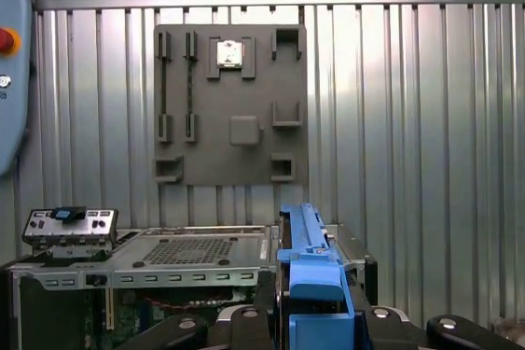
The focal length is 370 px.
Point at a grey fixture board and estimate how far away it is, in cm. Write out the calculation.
Position in the image: (231, 83)
Opposite edges: (231, 26), (231, 184)
Span in pixels = 184 - 26 = 158 px
Real span: about 21.3 cm
Depth = focal length * real span / span in pixels = 370 * 21.3 / 158 = 49.9 cm
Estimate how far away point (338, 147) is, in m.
0.511
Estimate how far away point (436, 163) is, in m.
0.515
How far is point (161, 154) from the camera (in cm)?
49.3
